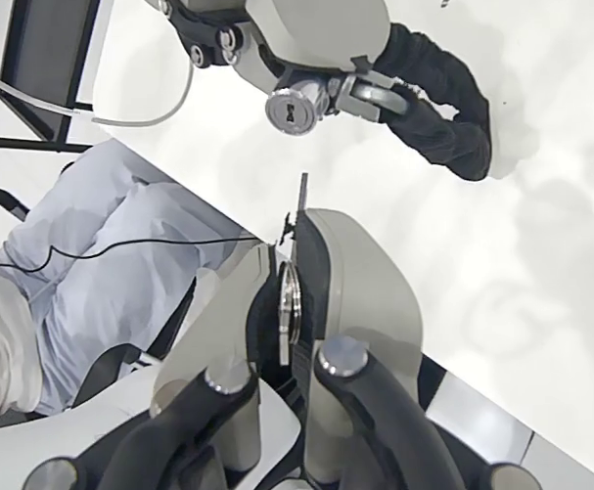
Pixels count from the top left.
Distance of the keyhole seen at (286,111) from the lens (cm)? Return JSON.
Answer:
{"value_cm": 17}
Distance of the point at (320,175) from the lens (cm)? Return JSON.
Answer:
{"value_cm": 50}
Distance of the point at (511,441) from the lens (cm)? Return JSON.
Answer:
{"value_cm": 71}
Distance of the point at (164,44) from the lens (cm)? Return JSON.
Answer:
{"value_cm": 61}
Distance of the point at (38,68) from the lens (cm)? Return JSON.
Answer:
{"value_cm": 116}
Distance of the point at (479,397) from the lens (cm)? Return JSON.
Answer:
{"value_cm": 70}
